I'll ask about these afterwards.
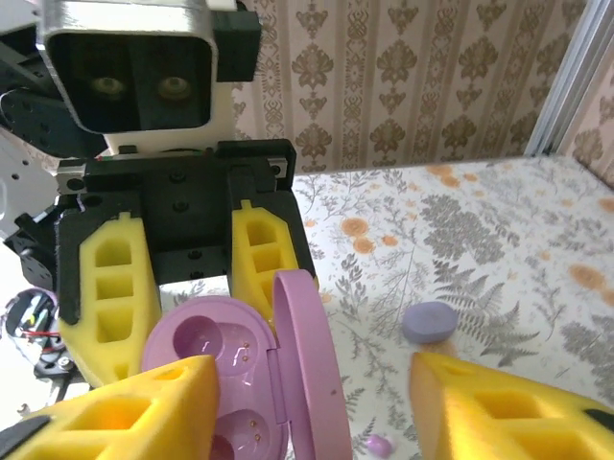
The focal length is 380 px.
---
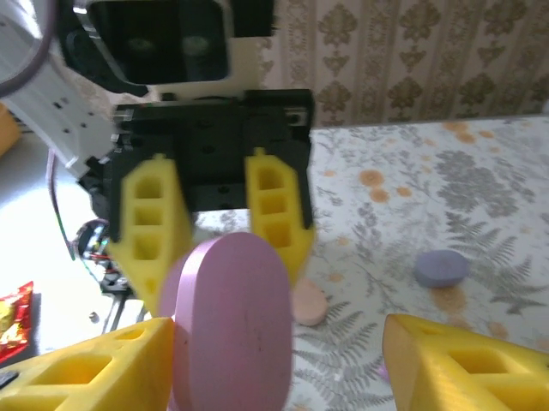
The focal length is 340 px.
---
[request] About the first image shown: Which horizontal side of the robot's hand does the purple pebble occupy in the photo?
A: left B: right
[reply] B
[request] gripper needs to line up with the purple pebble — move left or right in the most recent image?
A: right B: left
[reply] A
